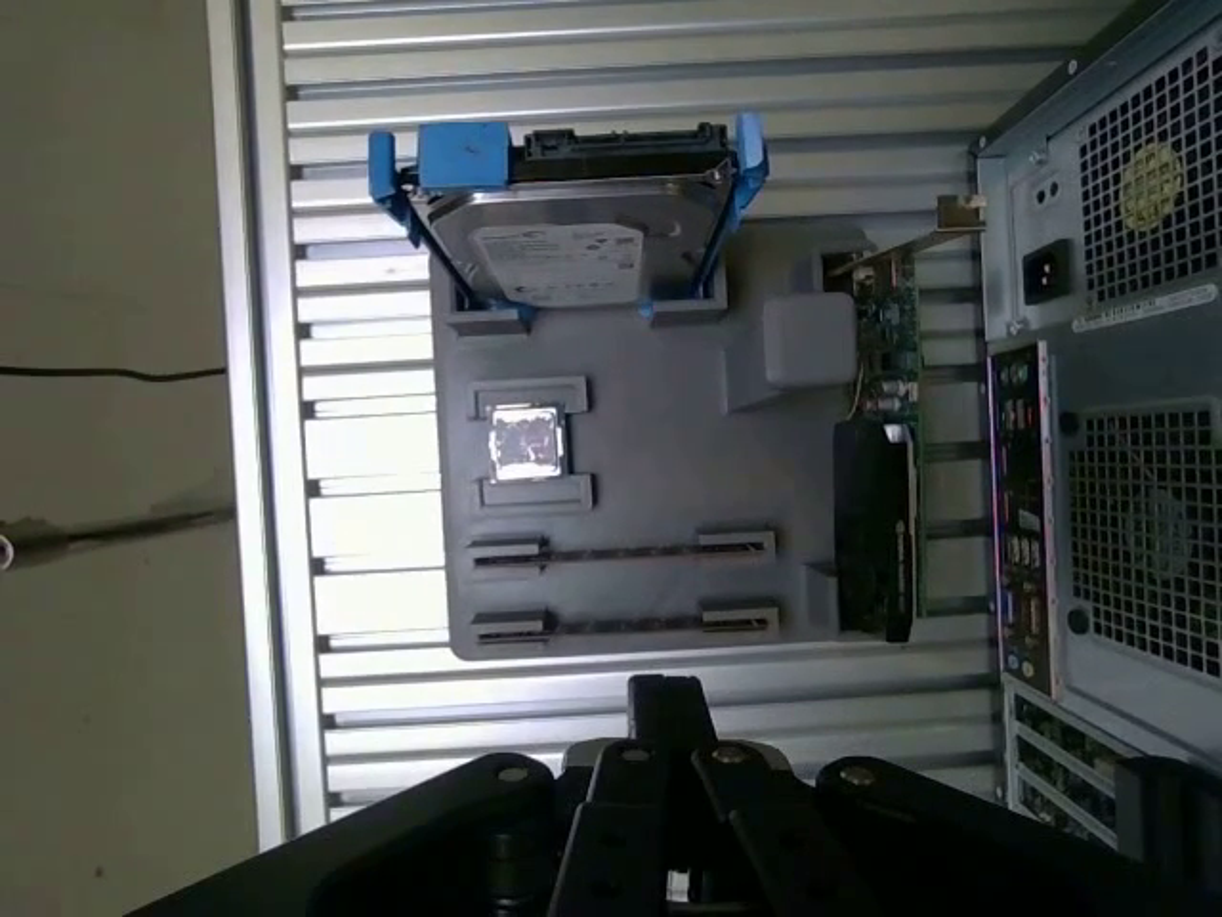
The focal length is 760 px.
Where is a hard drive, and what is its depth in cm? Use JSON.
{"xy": [562, 220], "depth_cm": 24.6}
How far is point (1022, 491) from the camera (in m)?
0.34
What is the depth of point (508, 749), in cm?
38.6
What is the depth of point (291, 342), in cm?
37.7
